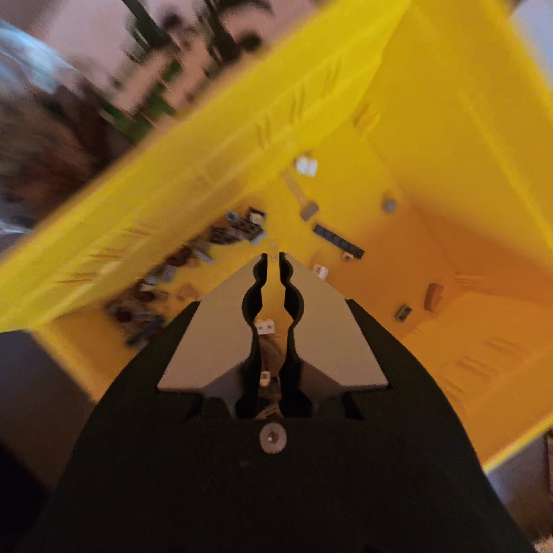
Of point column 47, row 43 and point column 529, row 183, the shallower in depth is point column 529, row 183.
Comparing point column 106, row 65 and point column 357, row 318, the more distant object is point column 106, row 65.
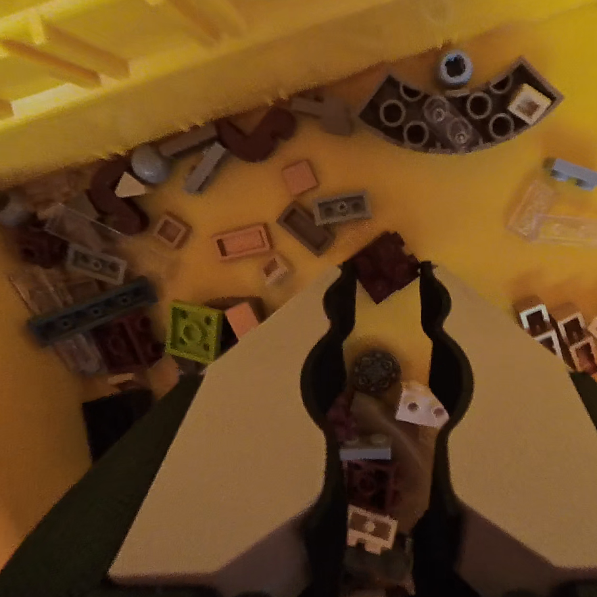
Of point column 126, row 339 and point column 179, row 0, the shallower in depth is point column 179, row 0.
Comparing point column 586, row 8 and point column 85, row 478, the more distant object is point column 586, row 8.
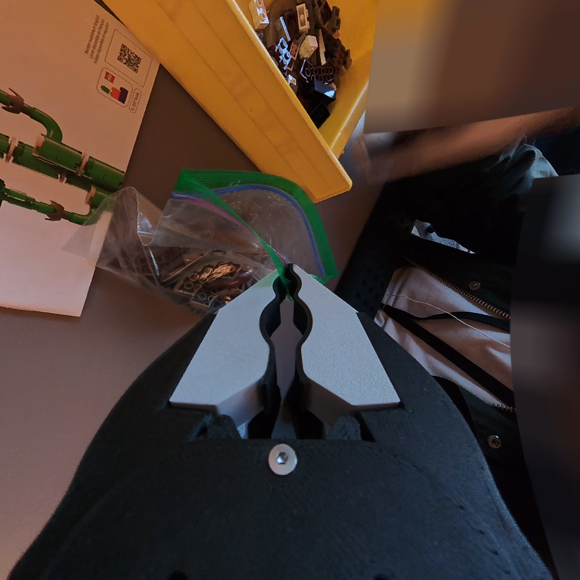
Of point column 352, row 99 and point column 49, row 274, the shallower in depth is point column 49, row 274.
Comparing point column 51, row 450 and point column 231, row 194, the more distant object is point column 51, row 450.
